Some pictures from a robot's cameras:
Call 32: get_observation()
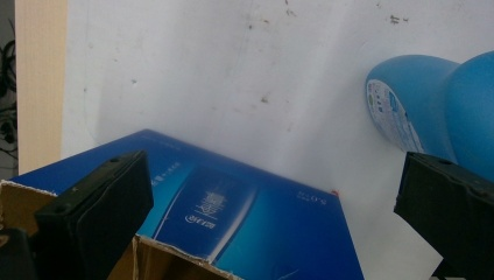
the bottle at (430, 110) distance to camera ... 0.126 meters.
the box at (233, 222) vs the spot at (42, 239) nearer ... The spot at (42, 239).
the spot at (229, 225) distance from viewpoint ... 0.185 meters.
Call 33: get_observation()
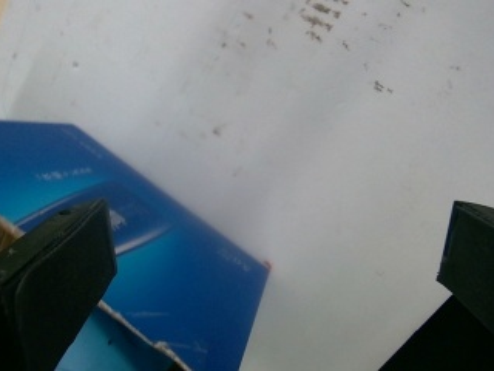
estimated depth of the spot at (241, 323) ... 0.223 meters.
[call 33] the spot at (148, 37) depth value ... 0.306 meters.
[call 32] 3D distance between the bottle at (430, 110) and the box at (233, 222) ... 0.143 meters.
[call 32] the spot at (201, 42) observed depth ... 0.272 meters.
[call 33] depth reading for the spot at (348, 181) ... 0.297 meters.
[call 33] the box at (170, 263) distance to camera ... 0.230 meters.
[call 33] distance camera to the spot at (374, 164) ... 0.291 meters.
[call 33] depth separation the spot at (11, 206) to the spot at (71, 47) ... 0.138 meters.
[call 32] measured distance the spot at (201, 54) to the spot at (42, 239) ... 0.248 meters.
